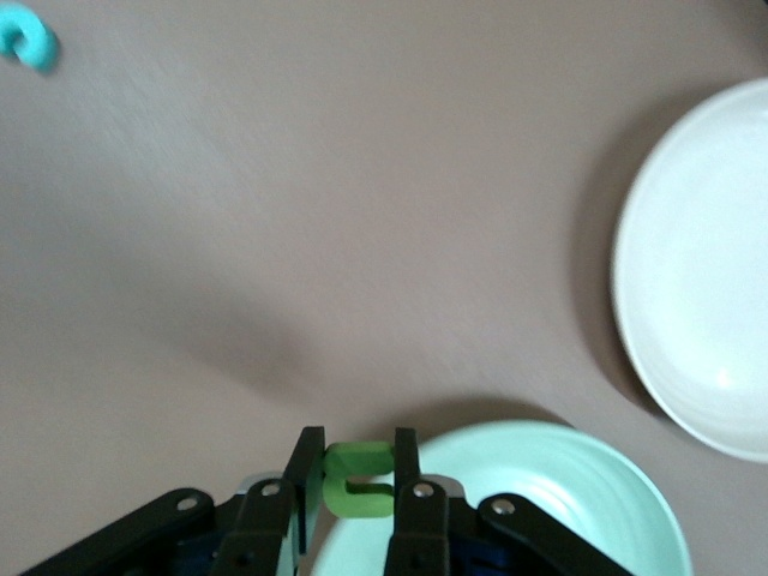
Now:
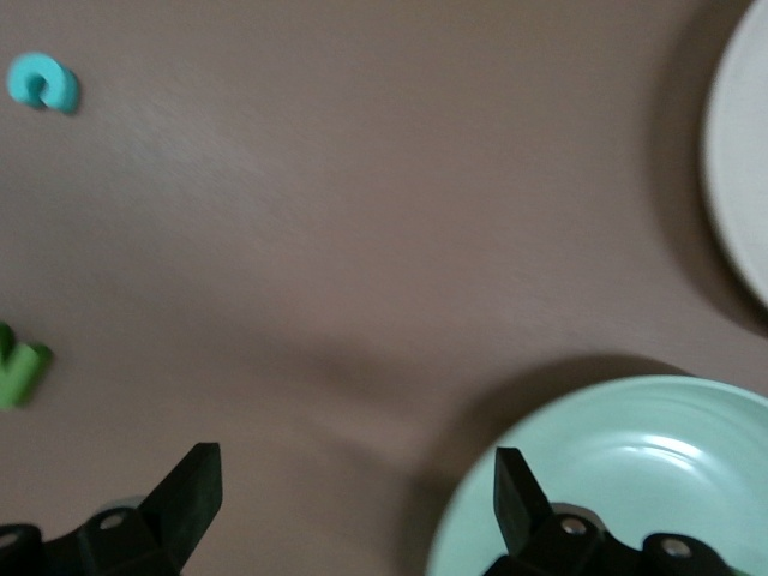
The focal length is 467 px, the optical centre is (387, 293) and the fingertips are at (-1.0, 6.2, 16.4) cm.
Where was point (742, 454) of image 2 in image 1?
[605, 507]
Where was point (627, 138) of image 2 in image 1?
[559, 215]
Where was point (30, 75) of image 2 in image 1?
[10, 26]
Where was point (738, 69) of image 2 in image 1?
[654, 179]
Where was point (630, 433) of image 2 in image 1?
[519, 471]
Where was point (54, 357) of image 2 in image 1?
out of view
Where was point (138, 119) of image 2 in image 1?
[115, 96]
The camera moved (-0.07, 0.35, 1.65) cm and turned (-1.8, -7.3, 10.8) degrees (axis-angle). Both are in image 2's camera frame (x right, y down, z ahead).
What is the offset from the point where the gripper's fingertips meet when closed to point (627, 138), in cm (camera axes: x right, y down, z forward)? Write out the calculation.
In image 1: (559, 215)
Lens distortion: small
Without the rotation = (559, 215) rotated by (1.8, 7.3, -10.8) degrees = (611, 156)
Parallax in y = 156 - 138 = 18 px
Pixels from centre = 156 - 293 = -137 px
Depth = (focal length × move down - pixels from centre × move ahead) / parallax = (467 × 0.35 - (-137) × 1.65) / 18 = (163.45 - (-226.05)) / 18 = 389.5 / 18 = 21.6 cm
Right of the camera = (x - centre x) × depth / focal length = (627 - 387) × 21.6 / 467 = 11.1 cm
Down from the camera = (y - centre y) × depth / focal length = (138 - 293) × 21.6 / 467 = -7.2 cm
From the fingertips = (right, down, depth) - fingertips = (11.1, -7.2, 21.6) - (-1.0, 6.2, 16.4) = (12.1, -13.4, 5.2) cm
Between the fingers? no
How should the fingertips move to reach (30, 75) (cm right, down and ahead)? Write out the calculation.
In image 1: (10, 26)
Lens distortion: small, but the shift is too small to rely on once the turn is undone
Depth by eye ≈ 20.3 cm
Right of the camera ≈ -15.7 cm
Down from the camera ≈ -9.6 cm
From the fingertips = (right, down, depth) - fingertips = (-15.7, -9.6, 20.3) - (-1.0, 6.2, 16.4) = (-14.7, -15.8, 3.9) cm
Between the fingers? no
